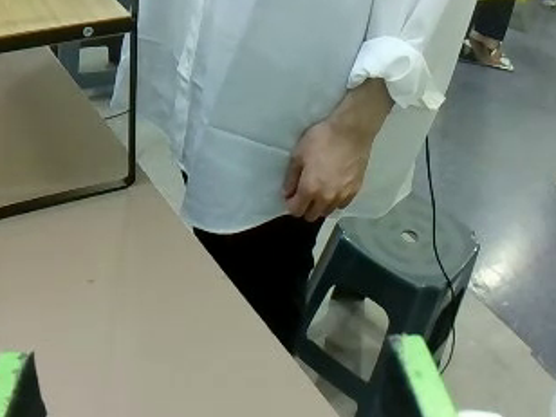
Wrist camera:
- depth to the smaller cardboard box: Not in the image.
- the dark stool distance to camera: 1.28 m.
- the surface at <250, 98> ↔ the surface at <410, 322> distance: 0.72 m.
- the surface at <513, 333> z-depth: 1.73 m.
